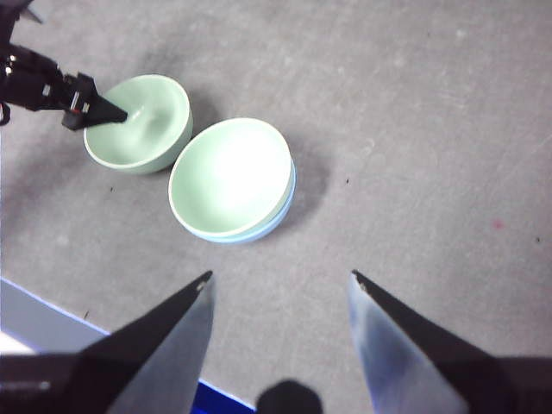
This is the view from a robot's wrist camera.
the nested green bowl located at (228, 177) lateral offset from jaws (metres; count right as positive): -0.06
the nested green bowl located at (228, 177) approach depth from the fingertips (metres): 0.32
